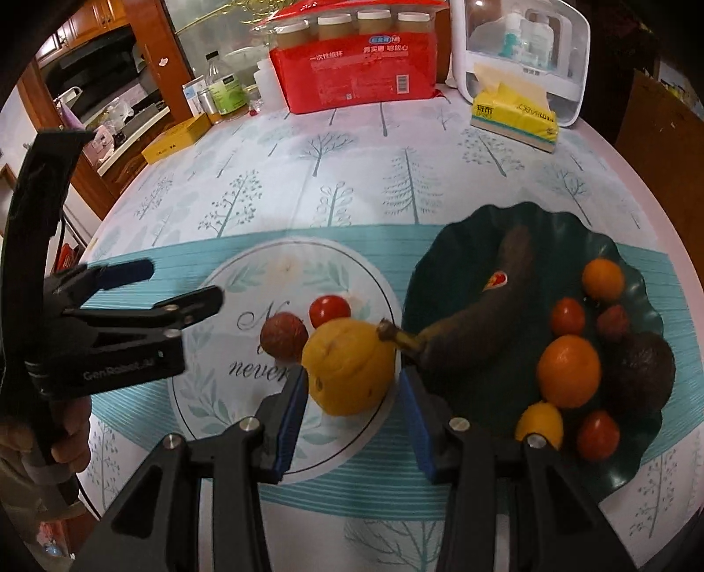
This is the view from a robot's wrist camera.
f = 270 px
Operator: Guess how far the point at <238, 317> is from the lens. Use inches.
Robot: 8 in
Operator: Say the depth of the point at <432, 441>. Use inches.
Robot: 3 in
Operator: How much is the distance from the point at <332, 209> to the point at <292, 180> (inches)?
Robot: 3 in
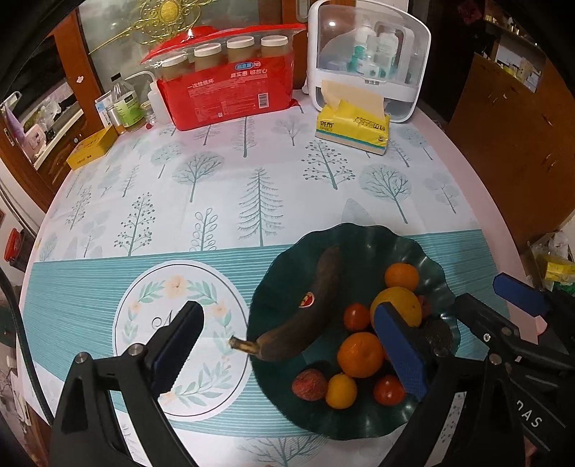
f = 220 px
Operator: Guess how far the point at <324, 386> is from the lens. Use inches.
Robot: 7 in
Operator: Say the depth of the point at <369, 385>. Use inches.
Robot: 7 in
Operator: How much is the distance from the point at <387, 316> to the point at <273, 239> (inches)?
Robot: 8 in
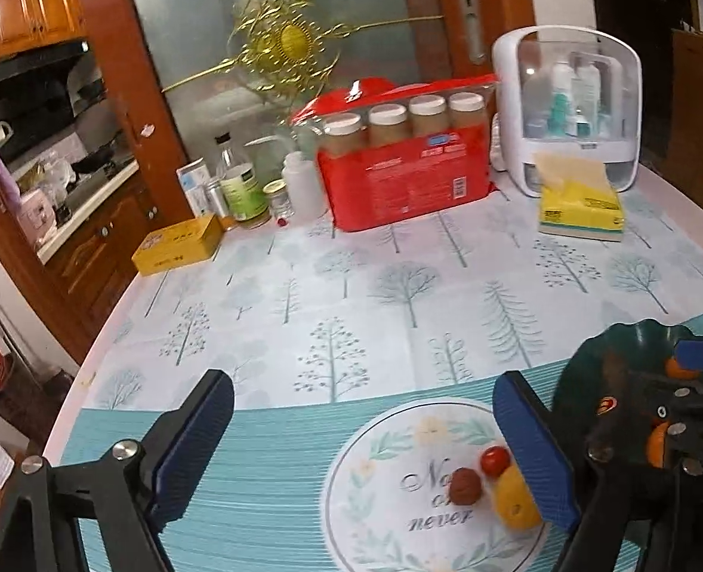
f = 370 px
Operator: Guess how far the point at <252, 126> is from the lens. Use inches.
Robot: 28 in
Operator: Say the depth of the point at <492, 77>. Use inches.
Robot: 19 in
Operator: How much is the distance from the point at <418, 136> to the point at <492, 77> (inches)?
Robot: 7 in
